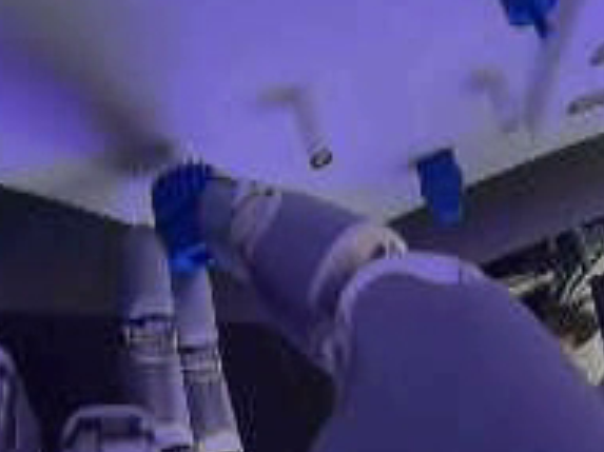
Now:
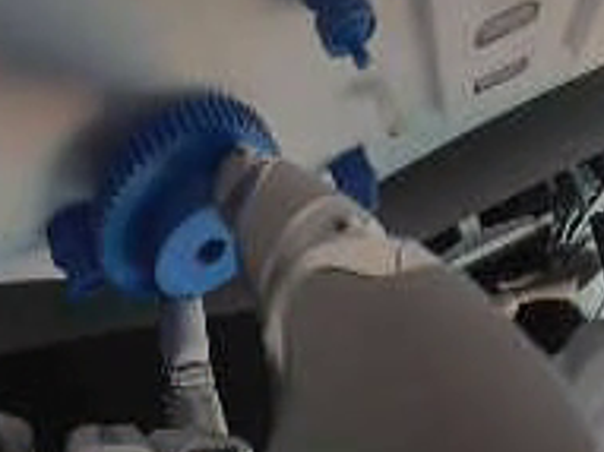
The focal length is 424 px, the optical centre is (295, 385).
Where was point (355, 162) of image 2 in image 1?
[442, 164]
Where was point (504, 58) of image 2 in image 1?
[601, 83]
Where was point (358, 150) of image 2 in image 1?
[448, 152]
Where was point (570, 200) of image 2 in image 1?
[571, 261]
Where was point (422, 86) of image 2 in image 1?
[525, 97]
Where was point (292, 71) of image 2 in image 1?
[441, 40]
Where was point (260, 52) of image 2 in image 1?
[428, 7]
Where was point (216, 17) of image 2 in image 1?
out of view
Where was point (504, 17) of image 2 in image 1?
out of view
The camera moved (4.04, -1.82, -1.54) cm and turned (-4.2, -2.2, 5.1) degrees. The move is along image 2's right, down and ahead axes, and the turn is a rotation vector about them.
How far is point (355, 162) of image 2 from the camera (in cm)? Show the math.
In image 1: (442, 164)
Lens distortion: too large to triangulate
Depth ≈ 18.2 cm
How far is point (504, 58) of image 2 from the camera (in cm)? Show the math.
In image 1: (601, 83)
Lens distortion: too large to triangulate
Depth ≈ 13.3 cm
